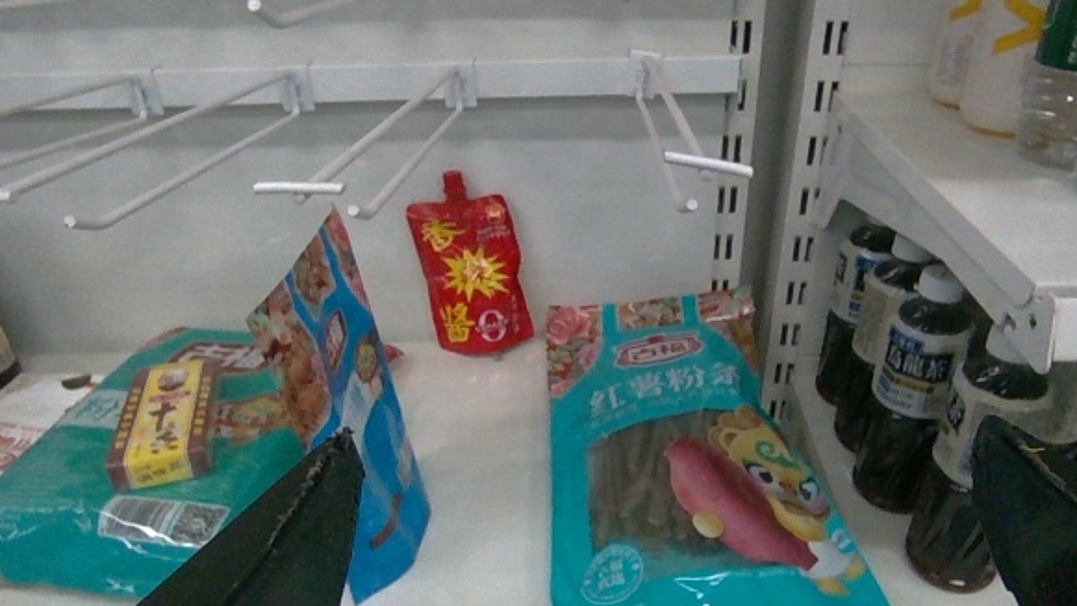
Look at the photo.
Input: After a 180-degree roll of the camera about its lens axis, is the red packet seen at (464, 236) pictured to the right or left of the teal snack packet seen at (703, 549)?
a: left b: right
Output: b
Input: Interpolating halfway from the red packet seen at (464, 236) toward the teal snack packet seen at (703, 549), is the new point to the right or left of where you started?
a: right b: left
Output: a
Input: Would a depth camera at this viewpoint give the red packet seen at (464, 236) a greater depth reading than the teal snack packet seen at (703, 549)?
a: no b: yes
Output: b
